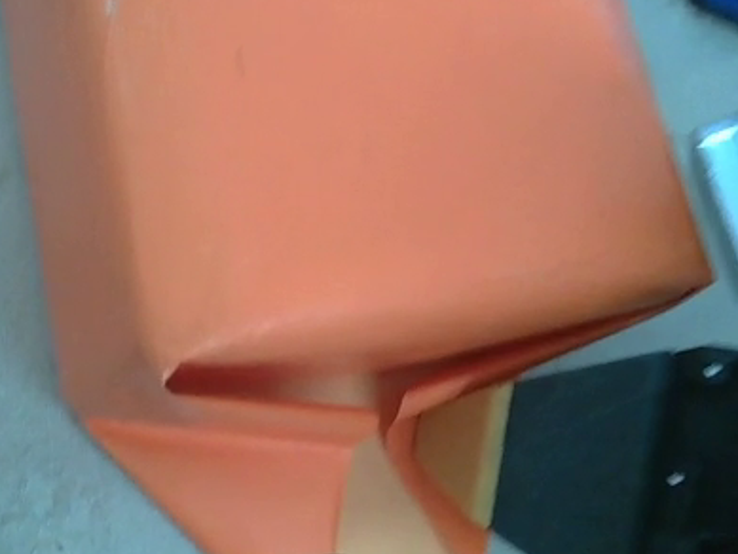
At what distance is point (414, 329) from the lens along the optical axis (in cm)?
14.1

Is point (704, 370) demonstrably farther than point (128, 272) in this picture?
Yes

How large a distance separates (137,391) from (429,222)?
6.3 centimetres

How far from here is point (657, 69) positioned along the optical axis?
34.8cm

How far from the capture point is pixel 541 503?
0.173m

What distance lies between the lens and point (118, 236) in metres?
0.120

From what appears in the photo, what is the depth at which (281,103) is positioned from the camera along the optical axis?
0.133 m

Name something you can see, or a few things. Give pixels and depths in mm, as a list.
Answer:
- paper (317, 122): 136 mm

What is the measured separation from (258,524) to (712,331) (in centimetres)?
21.3

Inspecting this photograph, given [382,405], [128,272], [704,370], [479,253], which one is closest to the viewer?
[128,272]

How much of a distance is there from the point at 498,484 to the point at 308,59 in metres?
0.108

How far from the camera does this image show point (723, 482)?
16.5 cm

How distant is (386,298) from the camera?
13.3 centimetres

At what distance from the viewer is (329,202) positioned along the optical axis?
0.132m

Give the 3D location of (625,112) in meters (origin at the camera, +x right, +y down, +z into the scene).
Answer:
(0.061, -0.039, 0.184)

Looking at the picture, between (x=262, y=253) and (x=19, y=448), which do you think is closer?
(x=262, y=253)

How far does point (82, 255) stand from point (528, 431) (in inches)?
4.30

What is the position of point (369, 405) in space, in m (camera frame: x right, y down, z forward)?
(0.000, 0.035, 0.199)
